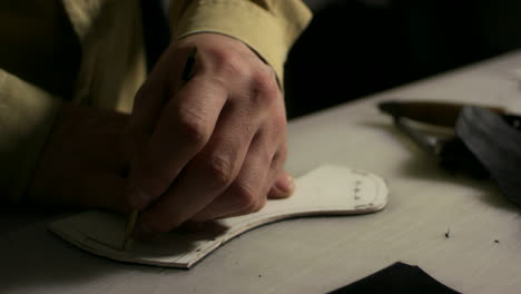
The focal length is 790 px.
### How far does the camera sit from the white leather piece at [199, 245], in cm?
46.7 centimetres.

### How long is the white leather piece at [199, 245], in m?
0.215 metres.

